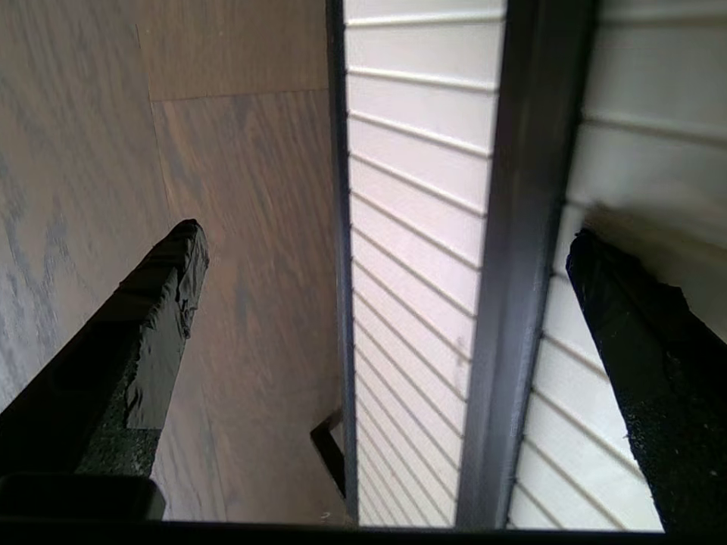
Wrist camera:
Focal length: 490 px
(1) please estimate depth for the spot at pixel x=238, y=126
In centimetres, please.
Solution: Approximately 35.1cm.
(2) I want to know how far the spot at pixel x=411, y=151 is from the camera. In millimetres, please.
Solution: Approximately 196mm.
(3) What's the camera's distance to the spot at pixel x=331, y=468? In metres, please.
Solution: Approximately 0.468m.
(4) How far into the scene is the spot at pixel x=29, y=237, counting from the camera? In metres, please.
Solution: Approximately 0.317m.
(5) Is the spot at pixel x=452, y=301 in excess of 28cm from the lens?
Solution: Nope.
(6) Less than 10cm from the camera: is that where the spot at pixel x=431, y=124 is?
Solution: Nope.
